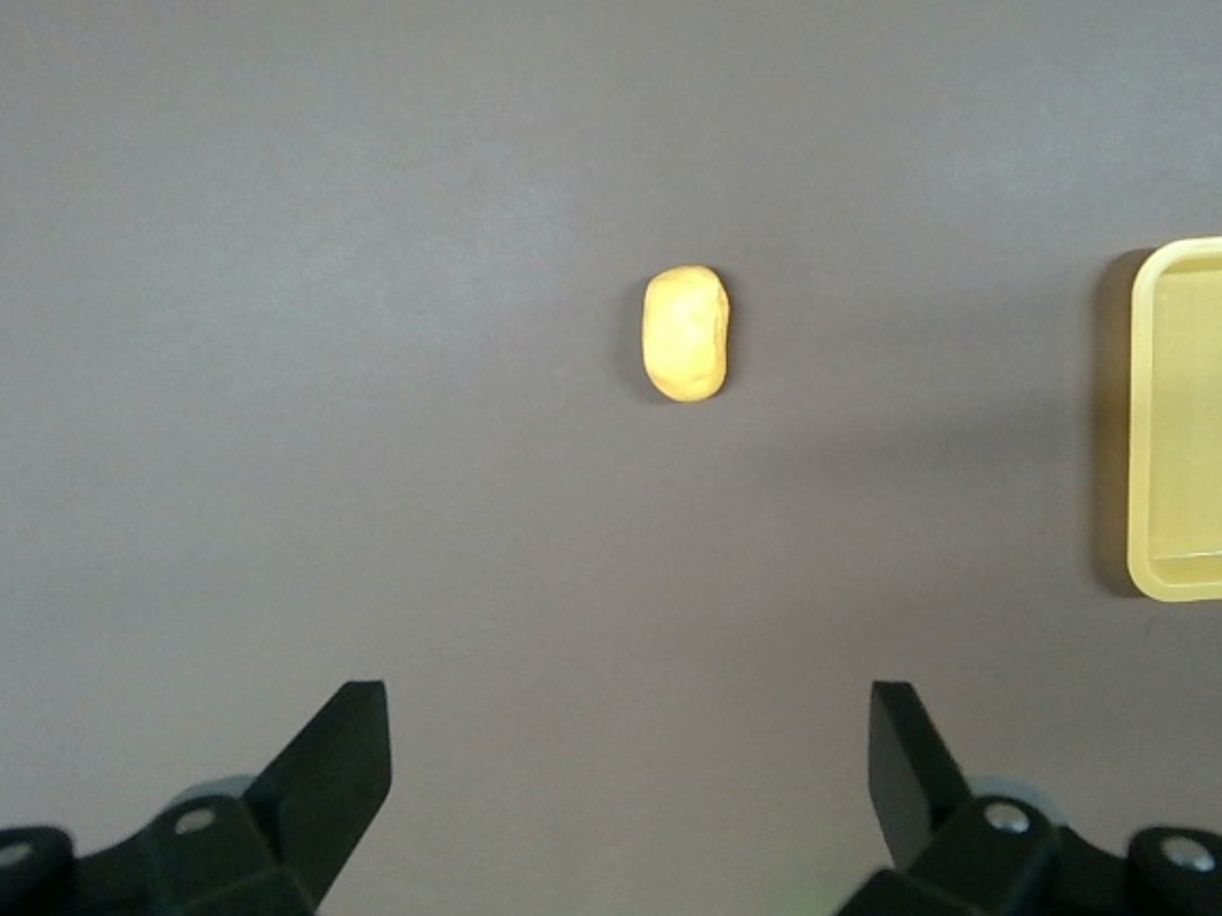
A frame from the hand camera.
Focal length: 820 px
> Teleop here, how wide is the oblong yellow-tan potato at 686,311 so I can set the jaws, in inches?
2.3 inches.
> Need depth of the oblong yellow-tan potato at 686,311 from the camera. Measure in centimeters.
54.7 centimeters.
